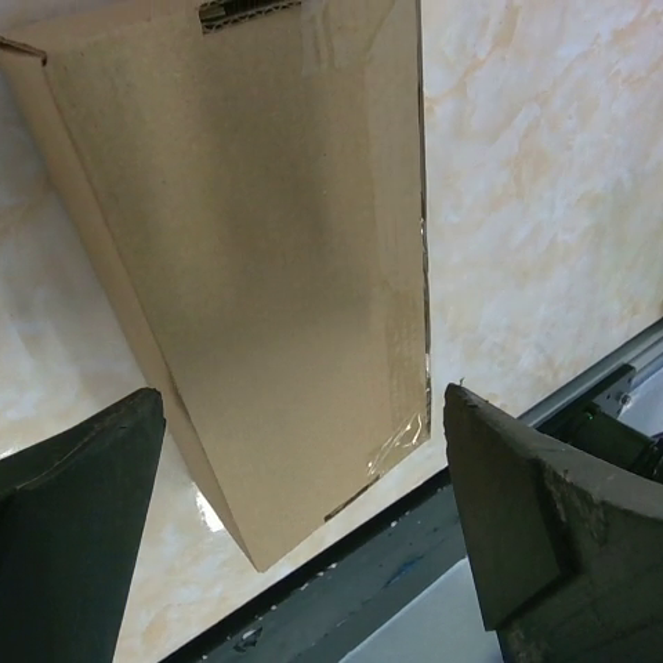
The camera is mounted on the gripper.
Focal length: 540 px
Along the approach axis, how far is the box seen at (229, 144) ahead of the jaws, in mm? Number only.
27
